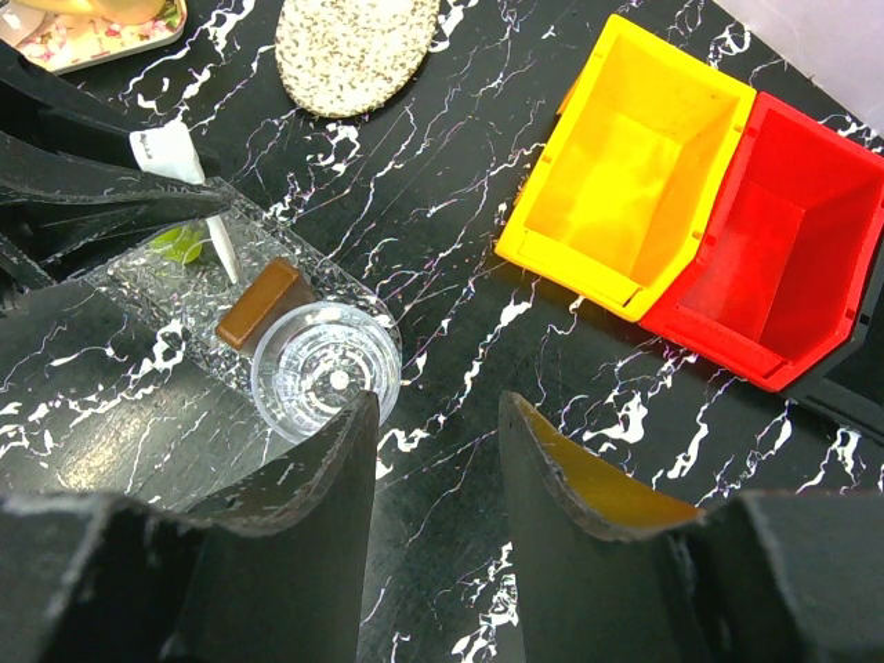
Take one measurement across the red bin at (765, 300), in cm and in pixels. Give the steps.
Actual size ≈ 18.6 cm
Edges: (725, 366), (844, 138)
Size in the image = √((844 − 725)² + (366 − 138)²) = 257 px
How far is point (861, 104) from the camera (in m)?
0.474
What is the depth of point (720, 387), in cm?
43.3
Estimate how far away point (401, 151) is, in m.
0.428
